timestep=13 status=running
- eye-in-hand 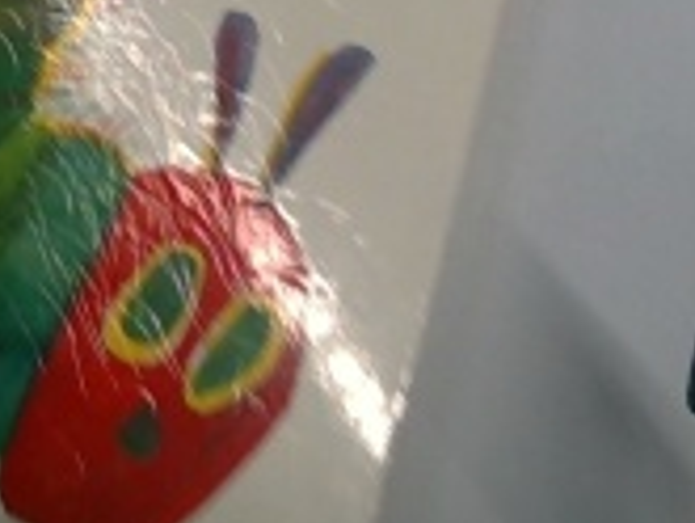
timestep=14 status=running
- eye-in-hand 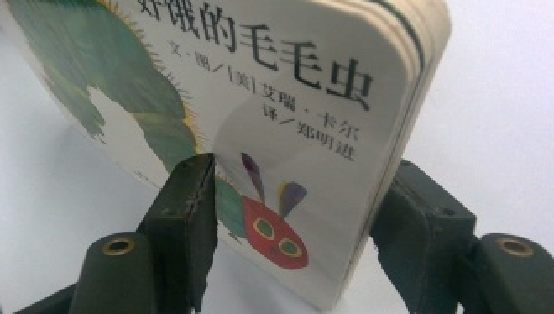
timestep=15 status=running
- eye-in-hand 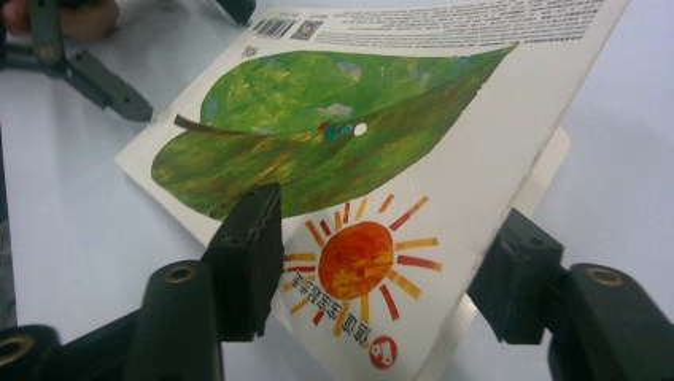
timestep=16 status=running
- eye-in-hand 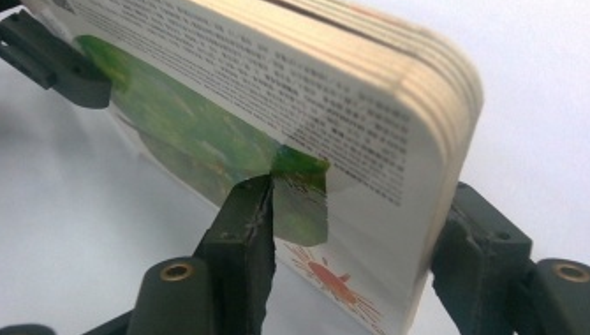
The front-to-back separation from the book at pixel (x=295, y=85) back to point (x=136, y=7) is 2.2 centimeters.
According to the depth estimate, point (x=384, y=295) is 9.8 centimeters from the camera.
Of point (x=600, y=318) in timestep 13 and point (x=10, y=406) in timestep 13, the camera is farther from point (x=600, y=318) in timestep 13.
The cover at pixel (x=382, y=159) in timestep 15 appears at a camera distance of 10.1 centimeters.
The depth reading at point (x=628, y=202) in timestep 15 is 13.9 centimeters.
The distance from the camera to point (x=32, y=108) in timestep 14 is 22.1 centimeters.
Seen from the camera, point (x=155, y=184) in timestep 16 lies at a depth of 21.6 centimeters.
